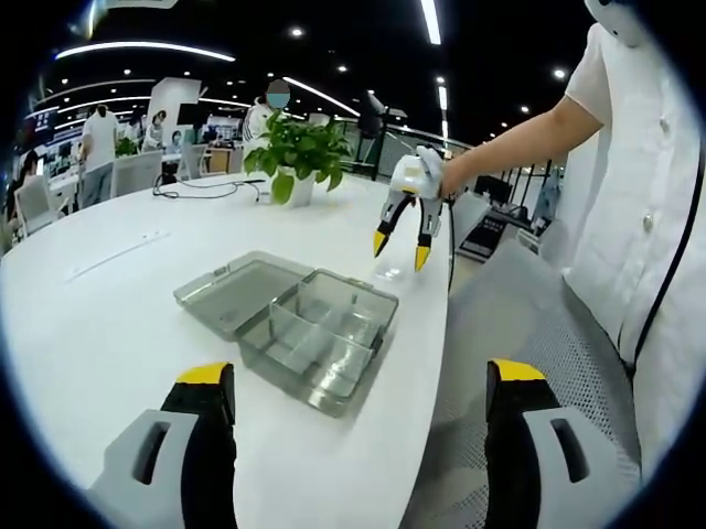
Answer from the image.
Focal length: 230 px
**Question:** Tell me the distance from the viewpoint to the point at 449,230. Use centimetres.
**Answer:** Somewhere near 89.8 cm.

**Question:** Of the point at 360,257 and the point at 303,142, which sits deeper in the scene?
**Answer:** The more distant is the point at 303,142.

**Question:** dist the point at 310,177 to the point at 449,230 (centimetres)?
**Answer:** Around 58.0 cm, point to point.

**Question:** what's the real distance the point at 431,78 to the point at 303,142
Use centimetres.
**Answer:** I get 409.5 cm.

